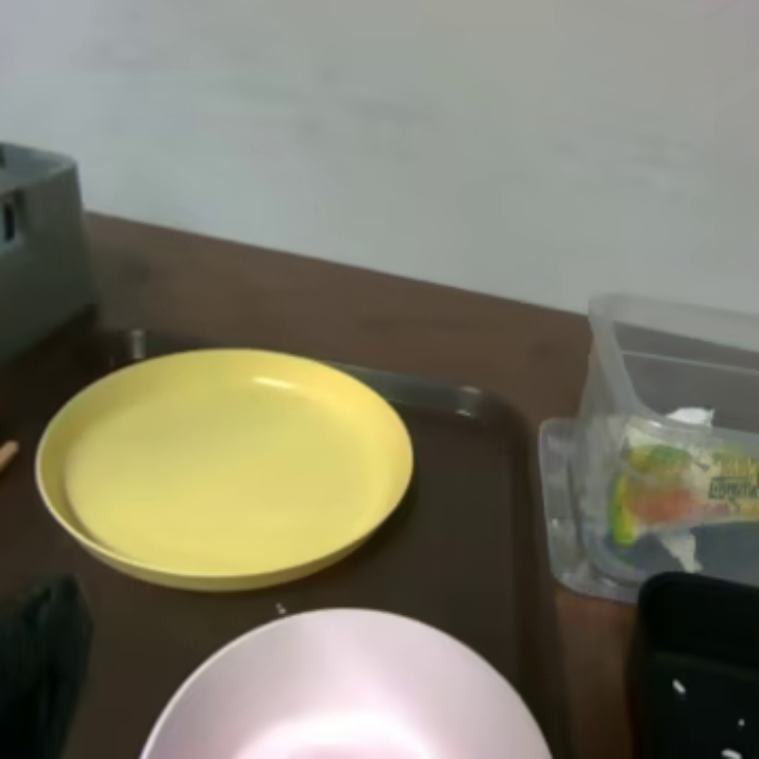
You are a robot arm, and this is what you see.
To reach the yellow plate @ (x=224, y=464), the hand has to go left.
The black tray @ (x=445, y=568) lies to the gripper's right.
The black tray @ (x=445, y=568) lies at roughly 32.5 cm from the camera.
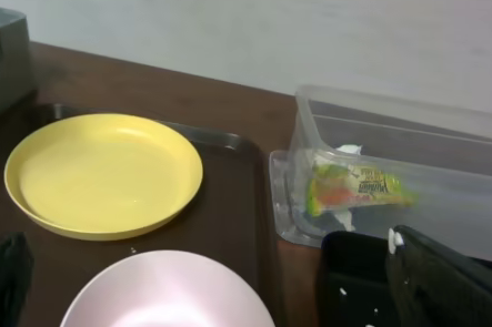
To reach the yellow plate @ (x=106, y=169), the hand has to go left.
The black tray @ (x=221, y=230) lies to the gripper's right.
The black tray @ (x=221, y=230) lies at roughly 32.4 cm from the camera.
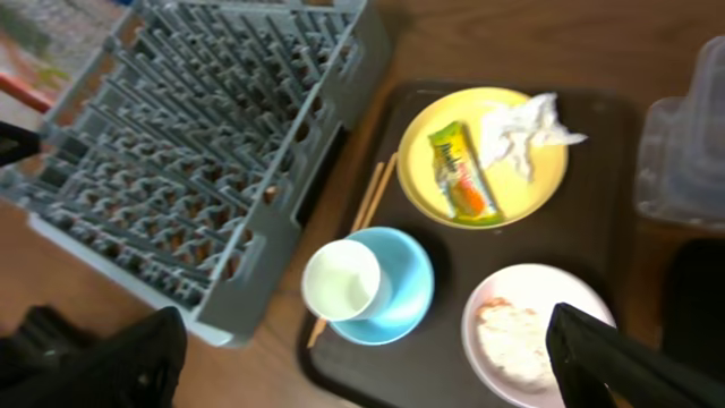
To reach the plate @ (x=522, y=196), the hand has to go right.
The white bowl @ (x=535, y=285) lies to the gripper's right.
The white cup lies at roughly 34.4 cm from the camera.
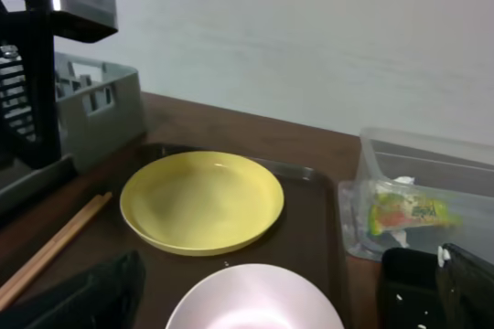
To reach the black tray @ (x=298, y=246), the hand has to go right.
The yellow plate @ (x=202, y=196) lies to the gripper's left.
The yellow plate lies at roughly 37.1 cm from the camera.
